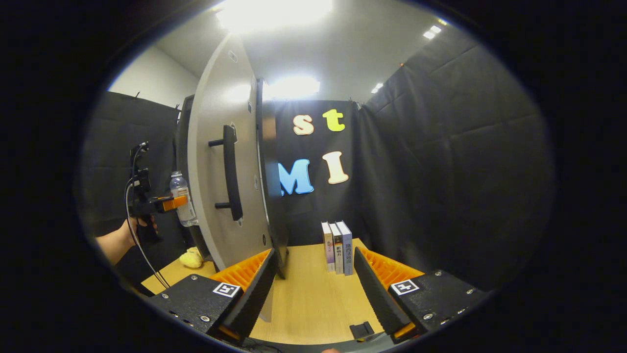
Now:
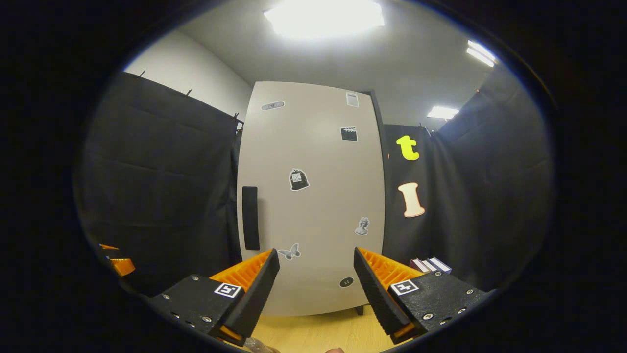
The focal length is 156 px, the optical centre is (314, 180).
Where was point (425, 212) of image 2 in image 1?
[349, 178]
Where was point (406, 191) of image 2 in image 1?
[330, 159]
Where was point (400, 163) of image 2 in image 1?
[325, 134]
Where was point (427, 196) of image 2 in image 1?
[352, 163]
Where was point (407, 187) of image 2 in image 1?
[331, 155]
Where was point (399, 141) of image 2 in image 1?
[326, 115]
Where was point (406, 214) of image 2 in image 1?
[330, 180]
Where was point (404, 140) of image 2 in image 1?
[330, 113]
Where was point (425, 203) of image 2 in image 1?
[349, 170]
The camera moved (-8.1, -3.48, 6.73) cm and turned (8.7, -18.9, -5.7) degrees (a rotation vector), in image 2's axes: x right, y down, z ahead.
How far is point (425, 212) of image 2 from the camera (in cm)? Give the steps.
Same point in image 1: (349, 178)
Lens distortion: too large to triangulate
Estimated depth ≈ 51.0 cm
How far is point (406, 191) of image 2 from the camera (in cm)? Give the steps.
Same point in image 1: (330, 159)
Lens distortion: too large to triangulate
Estimated depth ≈ 57.6 cm
